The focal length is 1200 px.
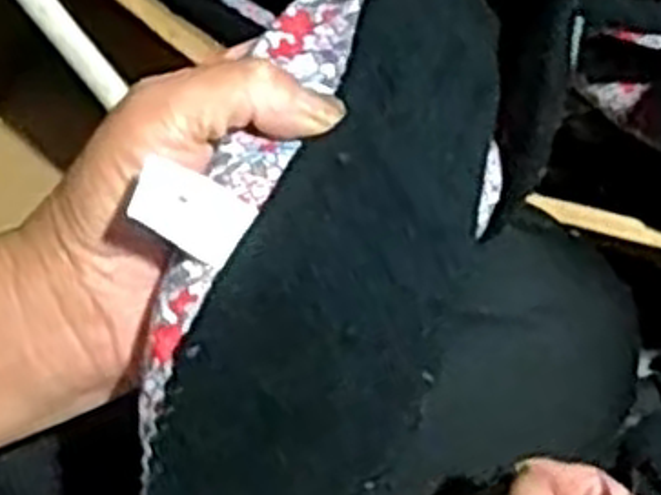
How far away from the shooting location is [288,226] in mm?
351

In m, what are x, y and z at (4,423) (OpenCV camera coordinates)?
(-0.099, 0.053, 0.382)

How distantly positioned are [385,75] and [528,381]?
0.17m

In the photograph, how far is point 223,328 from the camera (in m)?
0.34

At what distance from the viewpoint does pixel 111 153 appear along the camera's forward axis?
351 mm

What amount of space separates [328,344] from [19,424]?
102mm

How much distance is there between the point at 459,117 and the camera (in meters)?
0.40

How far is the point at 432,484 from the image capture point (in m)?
0.47

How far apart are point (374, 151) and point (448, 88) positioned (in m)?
0.05

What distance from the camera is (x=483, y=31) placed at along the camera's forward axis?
41.3cm

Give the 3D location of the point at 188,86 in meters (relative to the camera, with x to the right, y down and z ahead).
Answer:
(-0.042, -0.048, 0.354)

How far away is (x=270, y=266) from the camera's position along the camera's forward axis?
34.6cm

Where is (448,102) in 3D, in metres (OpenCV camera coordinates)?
(0.040, -0.049, 0.399)

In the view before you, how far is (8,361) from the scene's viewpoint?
368 mm

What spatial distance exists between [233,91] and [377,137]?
0.158 ft

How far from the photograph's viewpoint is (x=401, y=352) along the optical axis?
374 mm

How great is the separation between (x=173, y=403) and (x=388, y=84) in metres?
0.12

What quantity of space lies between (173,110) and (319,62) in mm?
55
